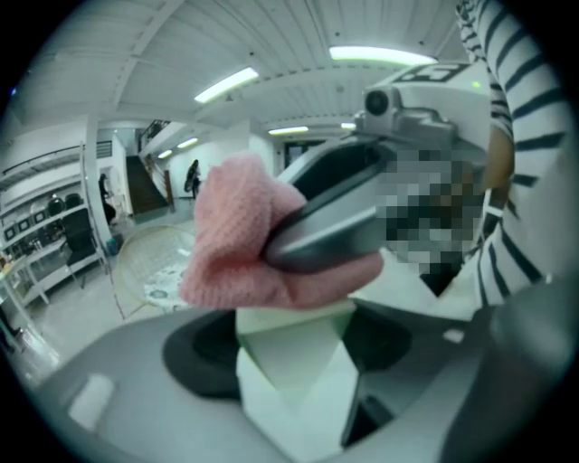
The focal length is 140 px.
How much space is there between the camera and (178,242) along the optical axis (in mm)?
788

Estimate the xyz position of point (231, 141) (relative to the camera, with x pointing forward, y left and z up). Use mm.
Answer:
(3567, 1862, 2833)

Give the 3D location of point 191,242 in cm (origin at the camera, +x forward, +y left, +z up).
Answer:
(83.5, 70.5, -7.4)

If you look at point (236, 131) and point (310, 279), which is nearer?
point (310, 279)

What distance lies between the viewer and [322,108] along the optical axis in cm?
272.7

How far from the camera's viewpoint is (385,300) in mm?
1071

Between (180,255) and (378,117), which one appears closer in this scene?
(378,117)

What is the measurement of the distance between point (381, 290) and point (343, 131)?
5046 millimetres

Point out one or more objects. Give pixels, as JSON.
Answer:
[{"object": "cloth", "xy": [231, 235]}]

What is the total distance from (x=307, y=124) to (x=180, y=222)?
4551mm

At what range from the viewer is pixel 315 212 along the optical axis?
6.5 cm

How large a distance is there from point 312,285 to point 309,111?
445.7 centimetres

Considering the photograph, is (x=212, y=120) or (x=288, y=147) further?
(x=288, y=147)

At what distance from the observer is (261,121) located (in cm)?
362.9

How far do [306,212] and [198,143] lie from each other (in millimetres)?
6091

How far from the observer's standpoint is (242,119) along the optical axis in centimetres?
322.8

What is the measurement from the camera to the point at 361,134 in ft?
0.339

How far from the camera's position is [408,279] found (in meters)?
1.291
